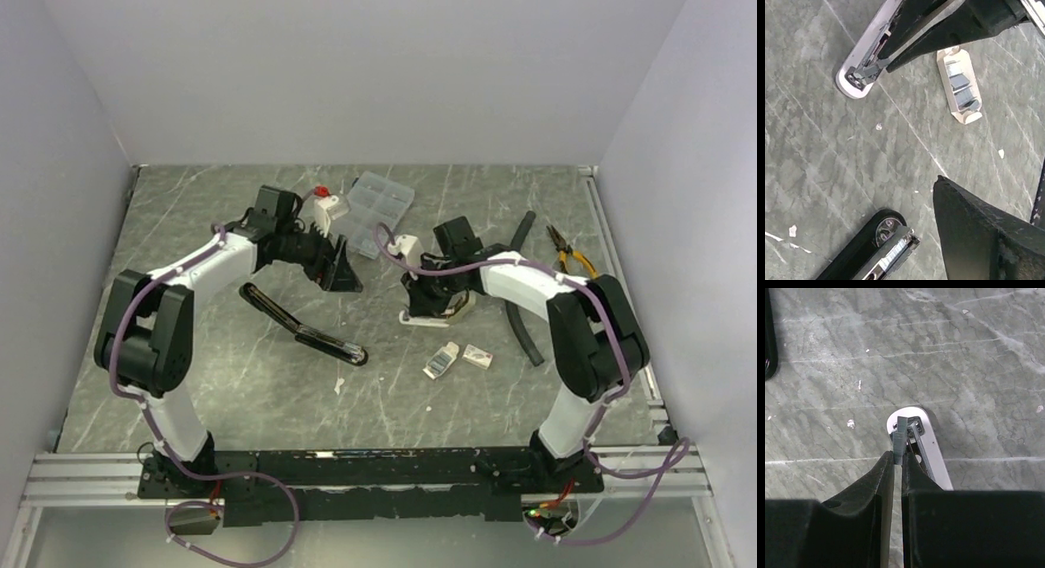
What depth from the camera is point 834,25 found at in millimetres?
283

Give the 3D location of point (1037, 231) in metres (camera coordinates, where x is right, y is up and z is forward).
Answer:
(0.033, -0.023, 0.092)

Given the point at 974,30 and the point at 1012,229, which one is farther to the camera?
the point at 974,30

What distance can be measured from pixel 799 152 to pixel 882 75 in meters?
0.10

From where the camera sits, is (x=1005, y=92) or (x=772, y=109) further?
(x=1005, y=92)

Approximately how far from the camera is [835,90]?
278 millimetres

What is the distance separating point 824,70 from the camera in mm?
273

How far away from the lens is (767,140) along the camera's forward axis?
0.24 m

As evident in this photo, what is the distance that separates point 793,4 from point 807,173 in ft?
0.44

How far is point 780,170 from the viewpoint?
24.4cm

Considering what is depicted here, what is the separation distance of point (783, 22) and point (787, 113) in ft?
0.23

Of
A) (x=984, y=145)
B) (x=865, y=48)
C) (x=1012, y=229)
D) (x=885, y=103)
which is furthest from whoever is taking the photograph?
(x=984, y=145)

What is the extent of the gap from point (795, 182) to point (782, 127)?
42 mm

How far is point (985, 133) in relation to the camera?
0.38 metres

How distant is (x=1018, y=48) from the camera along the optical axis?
43.4 centimetres

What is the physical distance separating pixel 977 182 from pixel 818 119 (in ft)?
0.60

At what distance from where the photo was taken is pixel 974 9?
0.17 m

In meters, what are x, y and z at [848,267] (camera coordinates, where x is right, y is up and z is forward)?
(-0.043, -0.097, 0.260)

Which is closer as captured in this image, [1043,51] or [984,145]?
[984,145]

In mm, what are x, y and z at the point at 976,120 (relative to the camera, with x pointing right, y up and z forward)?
(73, 21, 377)

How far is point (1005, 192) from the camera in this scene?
393 mm

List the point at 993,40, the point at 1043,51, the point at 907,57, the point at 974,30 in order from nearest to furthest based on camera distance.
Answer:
1. the point at 974,30
2. the point at 907,57
3. the point at 993,40
4. the point at 1043,51

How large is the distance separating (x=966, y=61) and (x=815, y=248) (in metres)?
0.23
